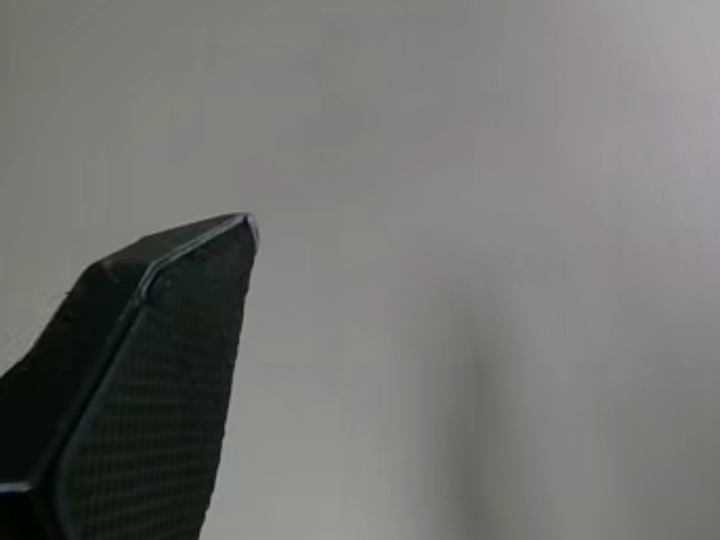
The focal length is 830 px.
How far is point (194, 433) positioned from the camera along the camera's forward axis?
3.28 inches

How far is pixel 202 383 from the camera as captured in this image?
0.086 metres

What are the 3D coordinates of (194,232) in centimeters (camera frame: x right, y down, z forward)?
(-1.7, -0.4, 9.1)

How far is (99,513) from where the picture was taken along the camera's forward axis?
6.6 cm

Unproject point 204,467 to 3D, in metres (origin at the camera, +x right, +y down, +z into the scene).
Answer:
(-0.015, 0.019, 0.087)

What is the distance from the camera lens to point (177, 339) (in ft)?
0.260

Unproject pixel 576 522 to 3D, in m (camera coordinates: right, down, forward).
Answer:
(0.048, 0.056, 0.186)

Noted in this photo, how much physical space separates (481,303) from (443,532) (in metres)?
0.056

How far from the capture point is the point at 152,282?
0.247 feet

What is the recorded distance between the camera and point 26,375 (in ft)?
0.221

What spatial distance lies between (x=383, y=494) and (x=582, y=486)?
0.150 feet

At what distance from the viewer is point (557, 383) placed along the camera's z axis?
0.201 metres

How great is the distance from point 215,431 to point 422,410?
110 mm

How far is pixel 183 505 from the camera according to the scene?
8.1cm

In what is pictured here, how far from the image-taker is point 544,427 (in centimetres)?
19.6
